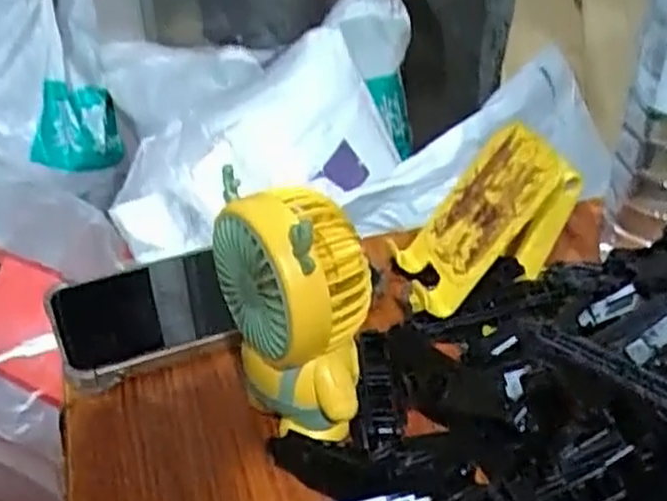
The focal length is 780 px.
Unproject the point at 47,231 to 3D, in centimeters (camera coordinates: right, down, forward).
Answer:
(-37.7, -2.5, 101.2)

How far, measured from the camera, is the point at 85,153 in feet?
3.410

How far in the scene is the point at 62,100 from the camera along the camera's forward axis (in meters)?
1.032

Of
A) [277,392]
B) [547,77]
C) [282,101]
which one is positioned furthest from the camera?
[282,101]

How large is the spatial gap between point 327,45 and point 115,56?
31.8 centimetres

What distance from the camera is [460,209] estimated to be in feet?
1.311

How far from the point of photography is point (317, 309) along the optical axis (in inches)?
10.89

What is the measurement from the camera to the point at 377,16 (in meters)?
1.169

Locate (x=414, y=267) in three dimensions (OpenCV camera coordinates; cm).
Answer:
(4.2, 0.9, 41.4)

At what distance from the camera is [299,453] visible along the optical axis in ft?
1.037

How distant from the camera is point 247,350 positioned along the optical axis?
0.318 meters

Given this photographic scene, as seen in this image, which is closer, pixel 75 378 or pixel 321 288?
pixel 321 288

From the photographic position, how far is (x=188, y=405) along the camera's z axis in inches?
13.91

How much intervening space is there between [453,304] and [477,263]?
2.2 centimetres

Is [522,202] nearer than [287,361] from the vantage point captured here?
No

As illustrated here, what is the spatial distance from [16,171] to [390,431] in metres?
0.853

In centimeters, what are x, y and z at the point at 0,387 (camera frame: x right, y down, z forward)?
(-33.7, 13.9, 76.7)

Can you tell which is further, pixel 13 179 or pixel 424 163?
pixel 13 179

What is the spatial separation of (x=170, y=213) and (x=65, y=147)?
57.8 cm

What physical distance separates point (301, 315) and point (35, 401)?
0.593m

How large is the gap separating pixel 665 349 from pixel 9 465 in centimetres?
43.3

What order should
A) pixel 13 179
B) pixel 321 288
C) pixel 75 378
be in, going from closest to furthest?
1. pixel 321 288
2. pixel 75 378
3. pixel 13 179

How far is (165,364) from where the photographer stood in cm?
37.0
